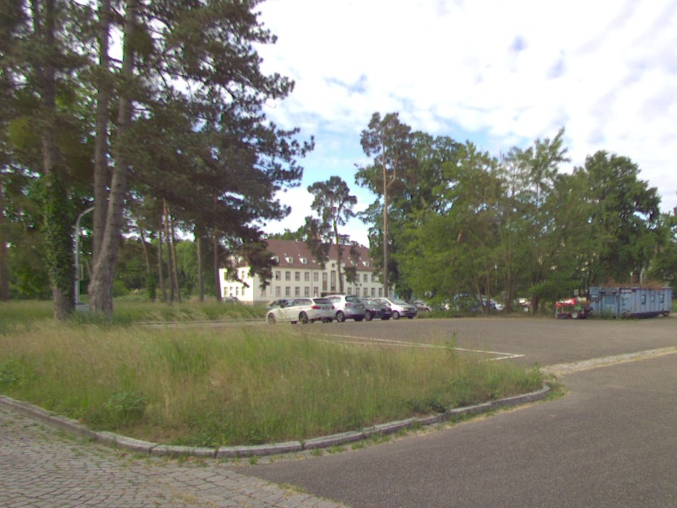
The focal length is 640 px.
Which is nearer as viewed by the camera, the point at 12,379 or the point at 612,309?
the point at 12,379

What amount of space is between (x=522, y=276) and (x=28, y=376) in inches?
1072

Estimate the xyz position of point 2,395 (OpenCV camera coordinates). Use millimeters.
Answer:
(-5254, 2180, 10736)

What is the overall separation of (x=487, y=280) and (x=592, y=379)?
27.0m

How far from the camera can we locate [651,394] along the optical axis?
906 cm

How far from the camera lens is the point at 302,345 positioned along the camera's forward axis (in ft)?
33.6

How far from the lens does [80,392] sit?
9236 millimetres

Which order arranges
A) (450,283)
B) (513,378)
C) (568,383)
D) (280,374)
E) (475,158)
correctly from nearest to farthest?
(280,374), (513,378), (568,383), (475,158), (450,283)

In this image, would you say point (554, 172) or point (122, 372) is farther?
point (554, 172)

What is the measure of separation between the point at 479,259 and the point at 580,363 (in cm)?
2189

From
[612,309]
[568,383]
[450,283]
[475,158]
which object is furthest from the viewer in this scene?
[450,283]

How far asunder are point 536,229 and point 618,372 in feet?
72.7

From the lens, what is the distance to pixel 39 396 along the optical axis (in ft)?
31.7

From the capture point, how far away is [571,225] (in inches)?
1393

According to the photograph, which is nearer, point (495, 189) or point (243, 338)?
point (243, 338)

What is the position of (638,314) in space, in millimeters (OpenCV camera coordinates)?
(16679, 3204, 33538)

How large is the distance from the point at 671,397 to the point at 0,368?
11092mm

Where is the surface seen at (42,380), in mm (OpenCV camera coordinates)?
(-4517, 1911, 10413)

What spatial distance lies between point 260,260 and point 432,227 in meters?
19.0

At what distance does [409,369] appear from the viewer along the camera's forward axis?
9694mm

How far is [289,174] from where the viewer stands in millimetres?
26942

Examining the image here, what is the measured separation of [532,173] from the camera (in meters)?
34.4

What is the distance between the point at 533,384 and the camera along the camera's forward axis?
380 inches
